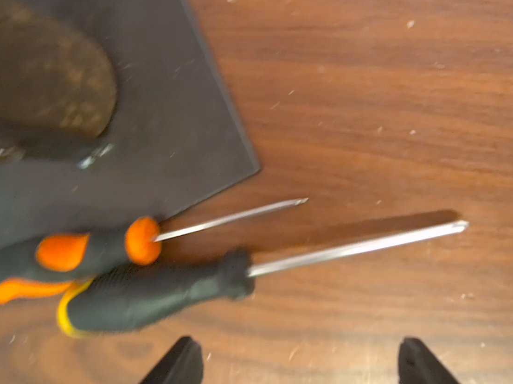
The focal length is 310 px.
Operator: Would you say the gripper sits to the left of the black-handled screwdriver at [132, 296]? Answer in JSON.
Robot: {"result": false}
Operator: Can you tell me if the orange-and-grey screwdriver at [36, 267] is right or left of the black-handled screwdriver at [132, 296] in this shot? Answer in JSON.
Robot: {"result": "left"}
